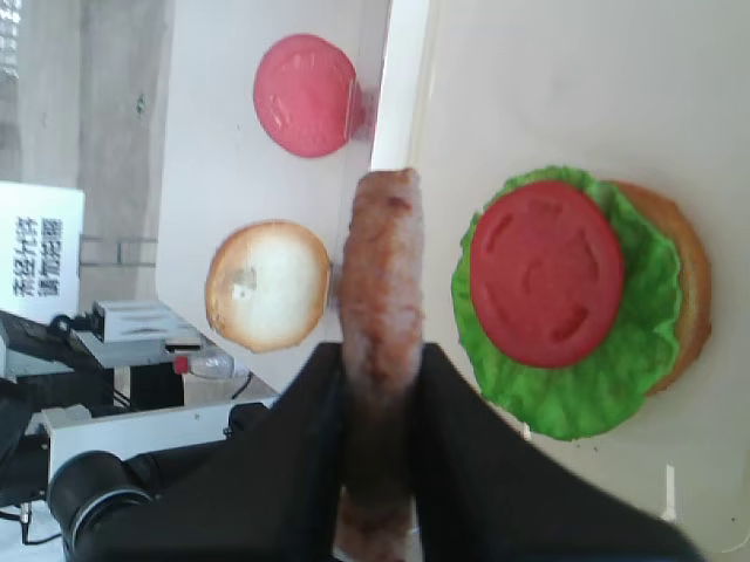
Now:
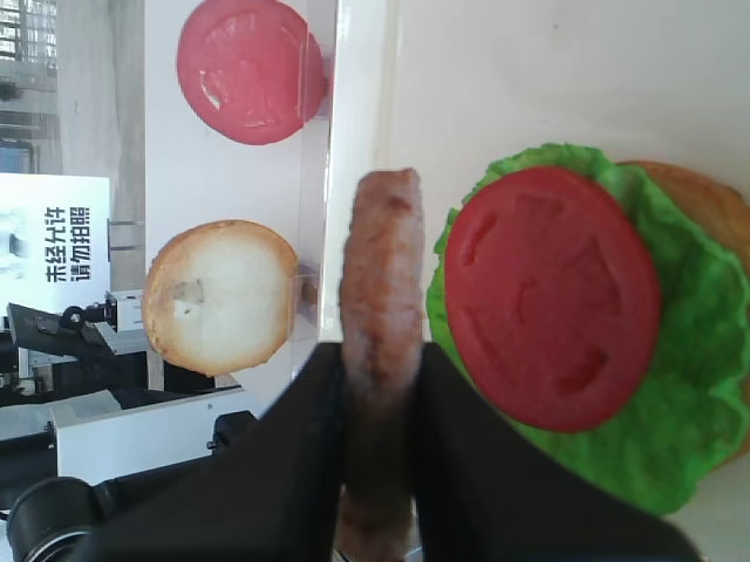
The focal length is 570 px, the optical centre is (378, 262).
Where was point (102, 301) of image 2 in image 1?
[89, 311]
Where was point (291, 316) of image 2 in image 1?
[321, 306]
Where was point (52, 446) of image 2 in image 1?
[45, 447]
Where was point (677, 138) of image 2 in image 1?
[637, 168]
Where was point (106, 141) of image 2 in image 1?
[83, 156]
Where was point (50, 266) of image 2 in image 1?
[19, 279]
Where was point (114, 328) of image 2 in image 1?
[100, 338]
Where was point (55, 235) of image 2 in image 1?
[25, 247]
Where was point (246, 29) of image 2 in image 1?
[305, 70]
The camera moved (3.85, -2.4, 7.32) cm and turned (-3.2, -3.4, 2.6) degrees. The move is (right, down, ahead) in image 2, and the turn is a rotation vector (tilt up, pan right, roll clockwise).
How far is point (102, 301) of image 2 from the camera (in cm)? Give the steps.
In image 1: (89, 311)
Lens distortion: small
Corrected for the turn = (89, 311) rotated by (3.2, 3.4, -2.6) degrees = (133, 290)
Disparity in x = 133 − 102 = 31 px
Pixels from centre = 133 − 378 = -245 px
Depth = (focal length × move right − pixels from centre × move ahead) ÷ disparity = (570 × 3.85 − (-245) × 7.32) ÷ 31 = (2194.5 − (-1793.4)) ÷ 31 = 3987.9 ÷ 31 = 128.6 cm
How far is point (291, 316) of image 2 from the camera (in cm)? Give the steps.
In image 1: (321, 306)
Lens distortion: small
Corrected for the turn = (321, 306) rotated by (3.2, 3.4, -2.6) degrees = (356, 276)
Disparity in x = 356 − 291 = 65 px
Pixels from centre = 356 − 378 = -22 px
Depth = (focal length × move right − pixels from centre × move ahead) ÷ disparity = (570 × 3.85 − (-22) × 7.32) ÷ 65 = (2194.5 − (-161.04)) ÷ 65 = 2355.54 ÷ 65 = 36.2 cm
